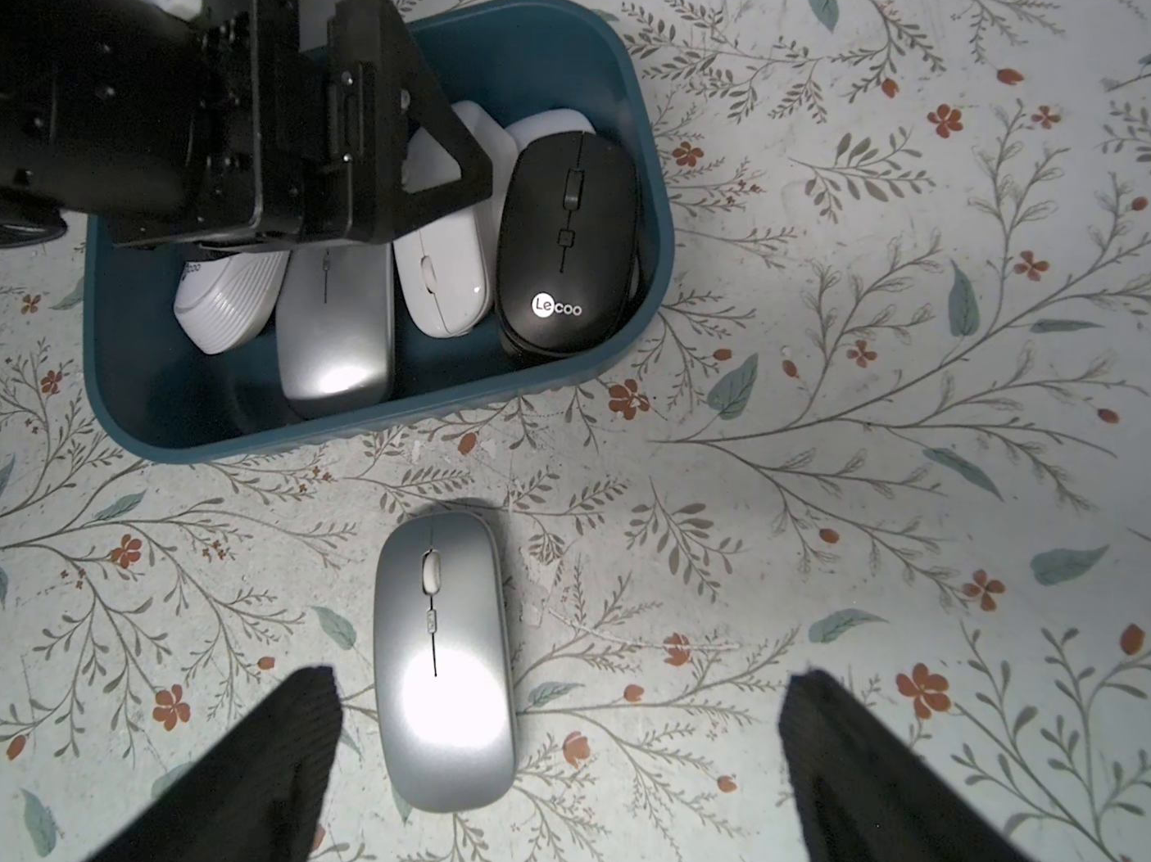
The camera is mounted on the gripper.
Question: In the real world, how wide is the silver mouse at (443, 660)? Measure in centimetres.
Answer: roughly 5.5 cm

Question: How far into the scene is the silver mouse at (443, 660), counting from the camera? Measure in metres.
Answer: roughly 0.223 m

